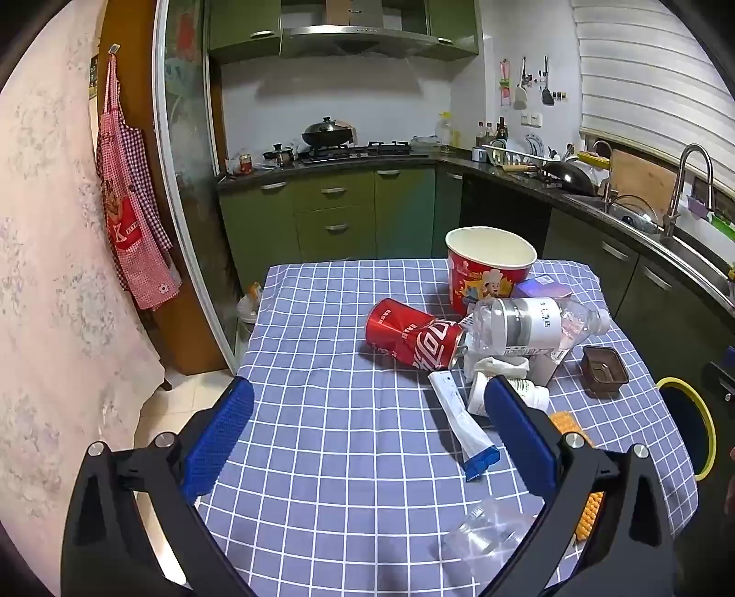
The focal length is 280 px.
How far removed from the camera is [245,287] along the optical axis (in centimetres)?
160.3

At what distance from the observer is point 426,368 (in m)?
0.308

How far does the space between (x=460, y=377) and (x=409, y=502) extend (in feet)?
0.537

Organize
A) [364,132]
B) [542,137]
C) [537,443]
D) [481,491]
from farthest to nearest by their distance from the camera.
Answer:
[364,132] > [542,137] > [481,491] > [537,443]

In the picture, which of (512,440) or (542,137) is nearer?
(512,440)

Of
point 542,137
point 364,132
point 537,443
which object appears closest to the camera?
point 537,443

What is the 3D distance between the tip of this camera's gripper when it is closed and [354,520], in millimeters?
163

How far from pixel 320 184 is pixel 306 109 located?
2.315ft

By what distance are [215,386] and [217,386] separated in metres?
0.011

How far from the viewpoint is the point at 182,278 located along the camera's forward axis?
3.057 feet

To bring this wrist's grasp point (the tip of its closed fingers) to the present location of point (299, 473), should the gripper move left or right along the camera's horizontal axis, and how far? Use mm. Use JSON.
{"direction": "left", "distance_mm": 63}

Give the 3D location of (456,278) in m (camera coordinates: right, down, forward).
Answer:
(0.129, -0.036, 0.387)

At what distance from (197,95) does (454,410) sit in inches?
65.47

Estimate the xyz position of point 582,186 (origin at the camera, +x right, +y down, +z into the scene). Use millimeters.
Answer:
(983, -530, 912)

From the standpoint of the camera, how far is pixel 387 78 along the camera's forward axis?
1570mm

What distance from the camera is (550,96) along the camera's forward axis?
103.3cm

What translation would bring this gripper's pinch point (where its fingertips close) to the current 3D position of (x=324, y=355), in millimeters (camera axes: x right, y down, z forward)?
(-53, 33, 231)

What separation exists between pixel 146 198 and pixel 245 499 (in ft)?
3.242

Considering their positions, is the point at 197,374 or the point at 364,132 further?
the point at 364,132

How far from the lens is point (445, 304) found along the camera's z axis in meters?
0.437

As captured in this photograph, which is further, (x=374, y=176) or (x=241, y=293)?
(x=241, y=293)

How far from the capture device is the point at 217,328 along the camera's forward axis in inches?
42.28

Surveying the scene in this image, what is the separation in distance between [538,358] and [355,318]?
0.258m

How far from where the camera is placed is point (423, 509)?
0.194 meters

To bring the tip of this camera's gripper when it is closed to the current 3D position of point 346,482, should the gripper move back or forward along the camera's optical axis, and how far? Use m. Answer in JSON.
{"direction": "forward", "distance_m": 0.091}

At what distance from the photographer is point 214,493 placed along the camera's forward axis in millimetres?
200

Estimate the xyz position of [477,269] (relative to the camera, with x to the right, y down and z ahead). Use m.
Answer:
(0.145, -0.044, 0.346)
